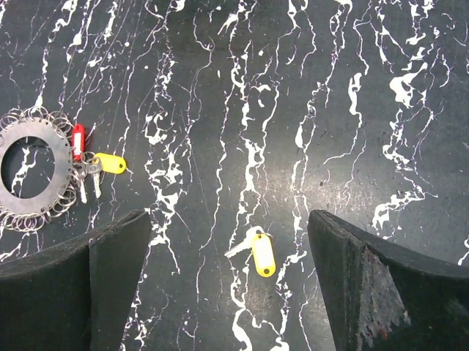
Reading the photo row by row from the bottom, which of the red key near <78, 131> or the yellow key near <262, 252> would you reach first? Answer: the yellow key
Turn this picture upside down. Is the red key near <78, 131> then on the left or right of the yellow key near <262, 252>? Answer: right
